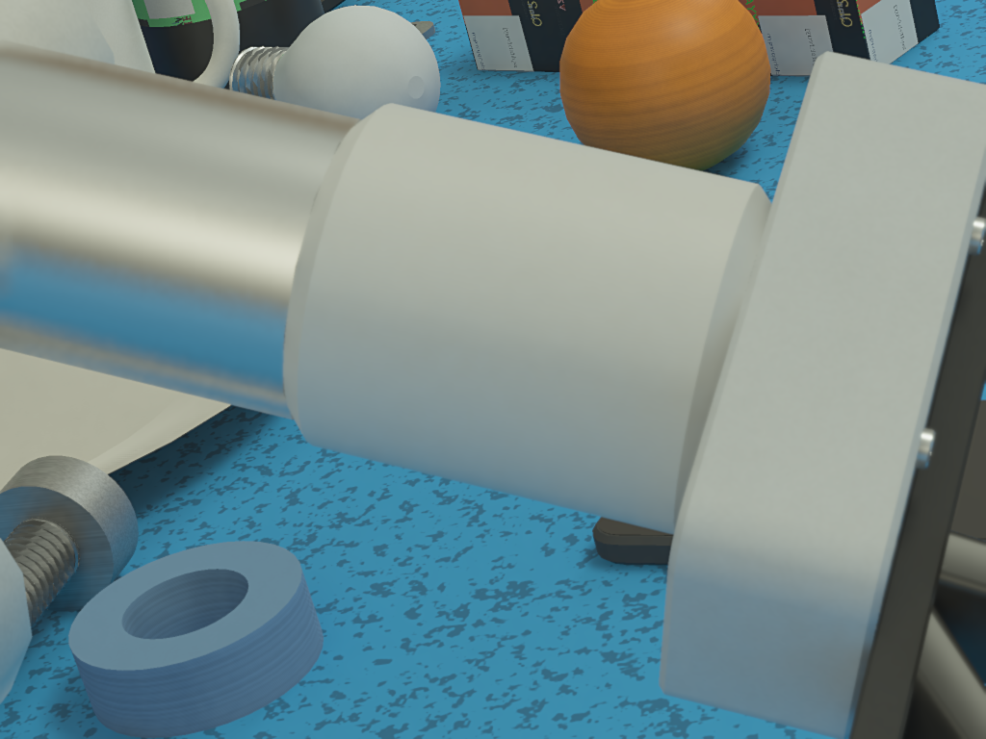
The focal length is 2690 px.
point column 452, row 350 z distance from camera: 339 mm
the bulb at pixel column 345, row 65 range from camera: 940 mm
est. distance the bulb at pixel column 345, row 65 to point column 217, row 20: 97 mm
